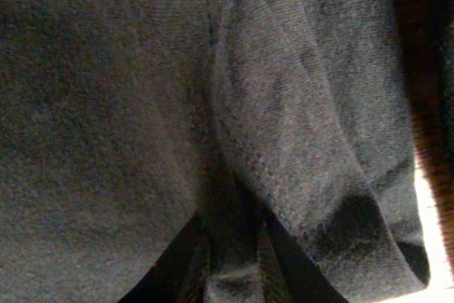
**Question:** What's the offset between my fingertips and the dark garment at 148,101, per axis of my own frame? In centimetres, please. Digits only. Count left and up and forward as positive.
**Answer:** (2.1, 3.6, 0.8)

